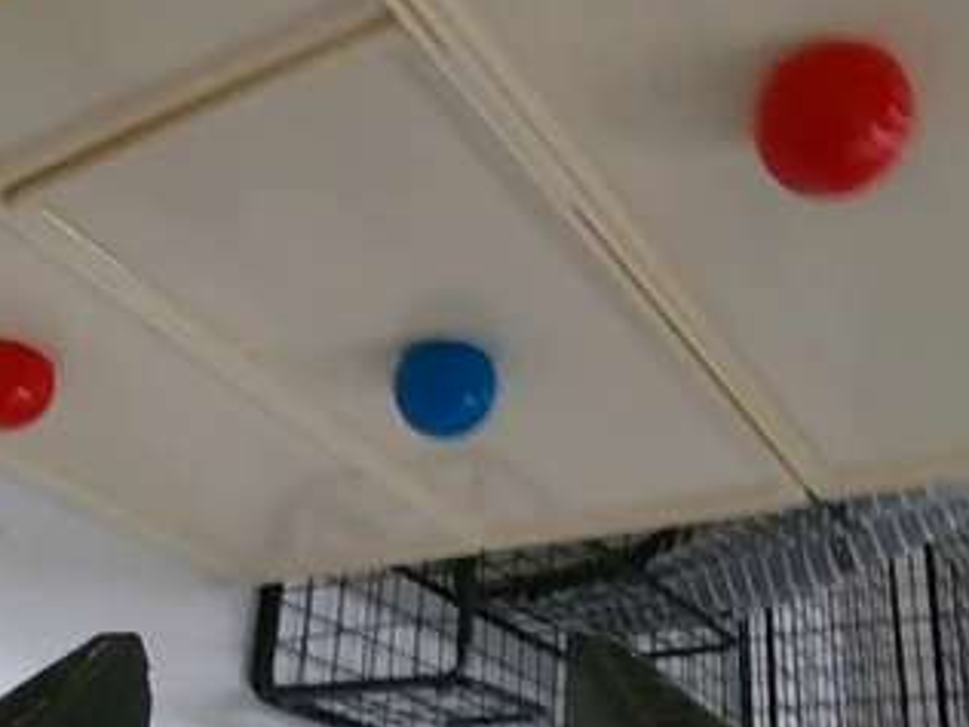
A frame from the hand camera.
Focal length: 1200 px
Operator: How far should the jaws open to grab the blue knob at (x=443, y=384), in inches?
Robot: The blue knob at (x=443, y=384): about 0.7 in.
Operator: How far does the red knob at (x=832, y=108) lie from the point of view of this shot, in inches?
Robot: The depth is 5.7 in.
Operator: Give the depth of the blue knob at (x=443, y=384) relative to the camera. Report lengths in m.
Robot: The camera is 0.216 m from the blue knob at (x=443, y=384).
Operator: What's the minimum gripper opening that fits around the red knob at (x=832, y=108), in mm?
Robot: Something like 19 mm.
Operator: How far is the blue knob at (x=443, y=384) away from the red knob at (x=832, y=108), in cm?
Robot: I get 8.8 cm.
